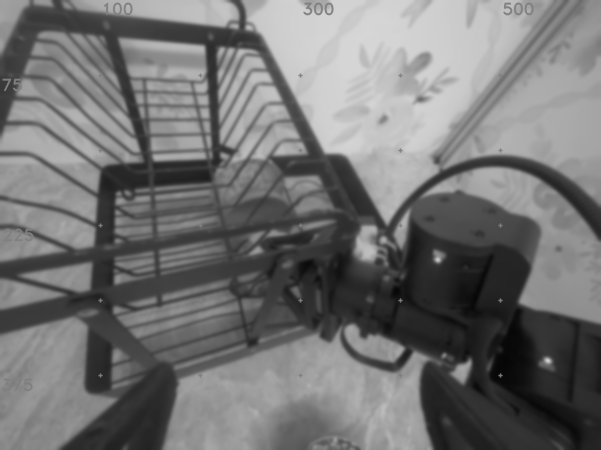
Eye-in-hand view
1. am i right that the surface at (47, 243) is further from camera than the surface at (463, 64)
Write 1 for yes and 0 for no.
0
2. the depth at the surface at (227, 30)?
11.1 in
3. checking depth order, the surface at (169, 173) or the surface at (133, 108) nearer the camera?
the surface at (133, 108)
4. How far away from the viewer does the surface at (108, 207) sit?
13.9 in
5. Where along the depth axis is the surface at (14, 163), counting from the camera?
15.8 in
